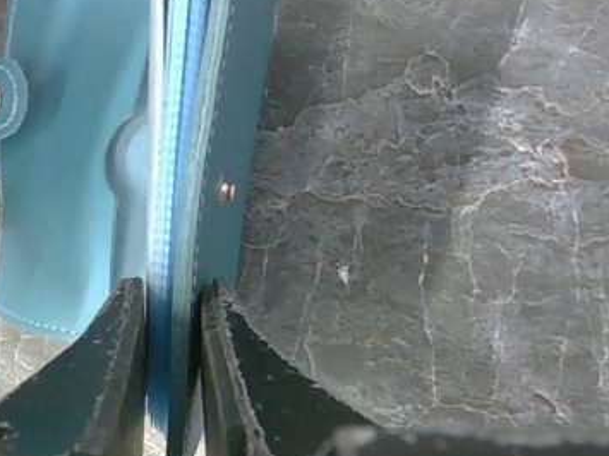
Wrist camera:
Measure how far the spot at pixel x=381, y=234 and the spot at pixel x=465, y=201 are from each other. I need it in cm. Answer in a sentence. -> The actual distance between the spot at pixel x=381, y=234 and the spot at pixel x=465, y=201 is close to 2.1 centimeters.
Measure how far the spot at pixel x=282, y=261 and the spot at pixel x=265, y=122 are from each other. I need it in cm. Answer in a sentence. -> The actual distance between the spot at pixel x=282, y=261 and the spot at pixel x=265, y=122 is close to 3.8 centimeters.
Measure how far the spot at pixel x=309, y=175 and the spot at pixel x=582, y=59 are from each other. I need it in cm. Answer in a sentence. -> The actual distance between the spot at pixel x=309, y=175 and the spot at pixel x=582, y=59 is close to 6.8 centimeters.
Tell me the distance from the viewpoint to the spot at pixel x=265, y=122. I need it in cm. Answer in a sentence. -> By my estimate, the spot at pixel x=265, y=122 is 20.3 centimeters from the camera.
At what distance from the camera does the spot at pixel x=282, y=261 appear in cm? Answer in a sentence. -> By my estimate, the spot at pixel x=282, y=261 is 19.7 centimeters from the camera.
